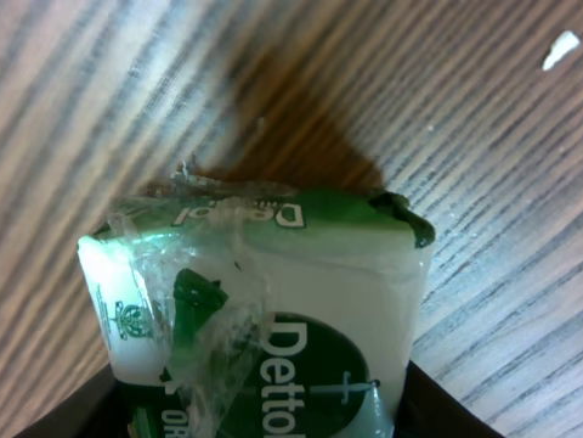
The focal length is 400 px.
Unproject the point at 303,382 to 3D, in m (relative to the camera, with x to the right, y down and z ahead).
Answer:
(0.002, 0.026, 0.063)

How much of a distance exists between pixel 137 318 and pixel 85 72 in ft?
0.160

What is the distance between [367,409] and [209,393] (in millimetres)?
26

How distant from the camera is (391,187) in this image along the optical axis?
85mm

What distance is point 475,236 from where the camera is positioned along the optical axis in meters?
0.091

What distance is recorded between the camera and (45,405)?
4.21 inches

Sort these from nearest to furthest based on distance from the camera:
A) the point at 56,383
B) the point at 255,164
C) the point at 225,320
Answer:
the point at 225,320 → the point at 255,164 → the point at 56,383

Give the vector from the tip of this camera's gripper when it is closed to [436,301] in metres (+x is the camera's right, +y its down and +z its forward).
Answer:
(0.043, -0.015, 0.003)

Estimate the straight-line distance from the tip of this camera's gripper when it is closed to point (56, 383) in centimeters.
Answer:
5.9

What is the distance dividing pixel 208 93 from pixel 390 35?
36 mm

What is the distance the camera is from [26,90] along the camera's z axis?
0.074m

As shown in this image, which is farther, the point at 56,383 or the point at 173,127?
the point at 56,383

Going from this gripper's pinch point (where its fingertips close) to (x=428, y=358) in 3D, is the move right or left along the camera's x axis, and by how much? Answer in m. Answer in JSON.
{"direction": "right", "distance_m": 0.043}

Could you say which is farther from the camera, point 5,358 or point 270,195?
point 5,358

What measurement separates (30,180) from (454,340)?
0.352 feet

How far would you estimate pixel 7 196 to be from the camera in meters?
0.082

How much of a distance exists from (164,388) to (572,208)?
90 millimetres

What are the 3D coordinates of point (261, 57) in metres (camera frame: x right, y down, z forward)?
(-0.006, -0.030, 0.074)

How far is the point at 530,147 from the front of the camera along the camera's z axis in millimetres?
83

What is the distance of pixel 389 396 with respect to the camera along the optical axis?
2.62 inches

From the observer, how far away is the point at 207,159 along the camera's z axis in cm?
8.1

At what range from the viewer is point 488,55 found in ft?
0.249

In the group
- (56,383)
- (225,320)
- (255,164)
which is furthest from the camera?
(56,383)

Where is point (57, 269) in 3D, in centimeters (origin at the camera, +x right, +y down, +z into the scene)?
(-5.6, 1.2, 9.0)

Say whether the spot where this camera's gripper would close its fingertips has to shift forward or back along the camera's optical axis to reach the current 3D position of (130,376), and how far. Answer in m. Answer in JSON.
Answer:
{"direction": "back", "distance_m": 0.032}
